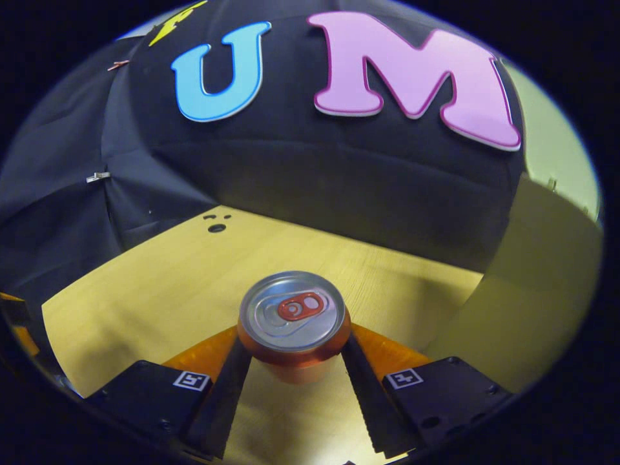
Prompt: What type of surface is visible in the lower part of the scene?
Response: A light wooden tabletop

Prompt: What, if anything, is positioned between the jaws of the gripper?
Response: A drink can with a silver top and a red pull tab is between the jaws.

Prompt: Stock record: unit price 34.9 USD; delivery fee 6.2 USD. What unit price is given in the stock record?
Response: 34.9 USD

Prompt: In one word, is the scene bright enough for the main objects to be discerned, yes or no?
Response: Yes

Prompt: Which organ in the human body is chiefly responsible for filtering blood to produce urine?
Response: The kidney

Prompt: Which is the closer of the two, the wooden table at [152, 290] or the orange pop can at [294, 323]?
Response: The orange pop can

